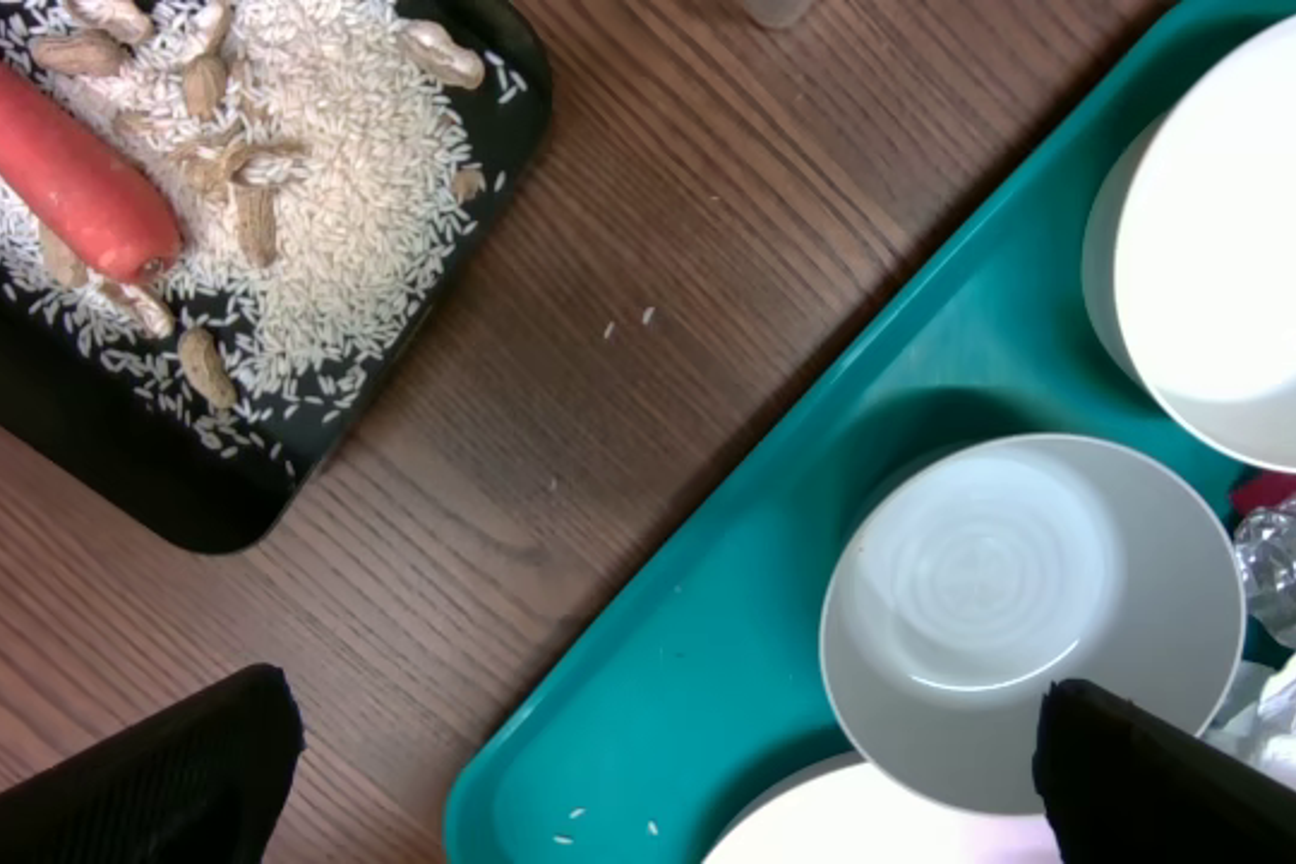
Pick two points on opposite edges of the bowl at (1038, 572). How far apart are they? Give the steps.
Actual size ≈ 12.1 cm
Edges: (838, 715), (1216, 520)
Size in the image = sqrt((1216 - 838)^2 + (715 - 520)^2) = 425 px
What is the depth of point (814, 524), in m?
0.267
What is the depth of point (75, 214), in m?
0.224
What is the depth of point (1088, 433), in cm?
25.6
